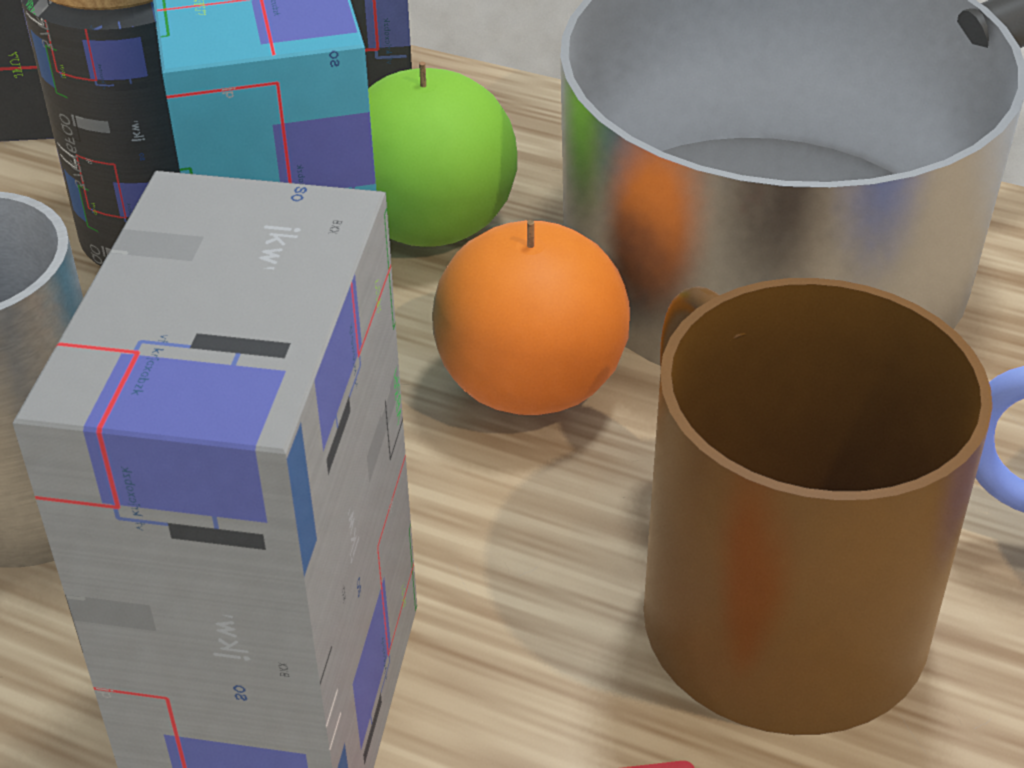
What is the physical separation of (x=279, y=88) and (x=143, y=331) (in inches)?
4.87

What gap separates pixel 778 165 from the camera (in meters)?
0.70

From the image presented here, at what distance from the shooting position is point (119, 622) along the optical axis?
1.292ft

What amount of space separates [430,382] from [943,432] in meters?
0.20

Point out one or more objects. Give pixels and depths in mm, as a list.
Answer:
- mug [791, 561]: 435 mm
- pot [788, 125]: 708 mm

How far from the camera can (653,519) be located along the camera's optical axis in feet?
1.58

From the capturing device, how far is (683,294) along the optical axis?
509mm

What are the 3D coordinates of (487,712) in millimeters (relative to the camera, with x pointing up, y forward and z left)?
(-101, 494, 8)

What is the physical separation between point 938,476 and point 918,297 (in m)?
0.17

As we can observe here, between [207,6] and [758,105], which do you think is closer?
[207,6]

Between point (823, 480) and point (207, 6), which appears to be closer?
point (207, 6)

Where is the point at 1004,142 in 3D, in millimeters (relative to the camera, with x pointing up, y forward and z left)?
(85, 565, -173)

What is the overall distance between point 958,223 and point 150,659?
323 millimetres

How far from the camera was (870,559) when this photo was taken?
0.43 m

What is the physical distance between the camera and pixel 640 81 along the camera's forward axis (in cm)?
67.6

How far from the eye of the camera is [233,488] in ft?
1.16

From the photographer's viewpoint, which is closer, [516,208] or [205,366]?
[205,366]

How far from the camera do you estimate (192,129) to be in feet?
1.55
